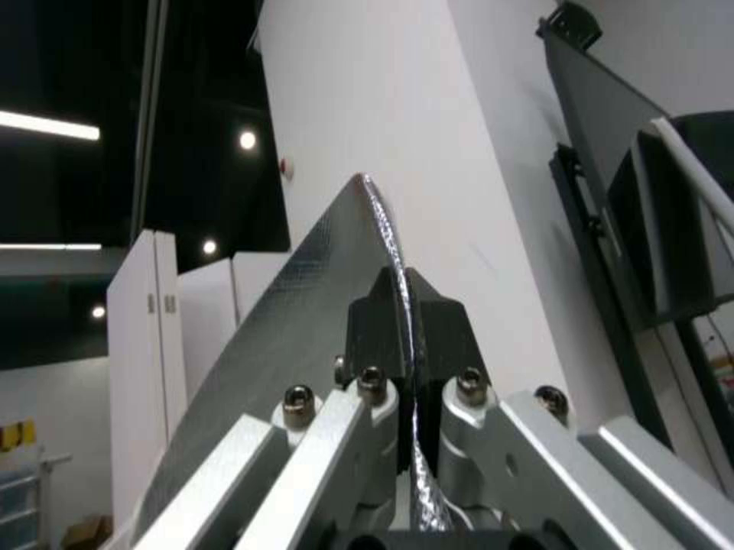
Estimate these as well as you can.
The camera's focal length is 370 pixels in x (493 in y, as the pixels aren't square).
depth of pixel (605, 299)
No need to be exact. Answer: Close to 904 mm.
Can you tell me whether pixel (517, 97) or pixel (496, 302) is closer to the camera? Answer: That would be pixel (496, 302).
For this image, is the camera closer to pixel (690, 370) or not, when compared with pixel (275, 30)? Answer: Yes
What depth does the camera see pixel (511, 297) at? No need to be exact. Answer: Depth: 978 mm.
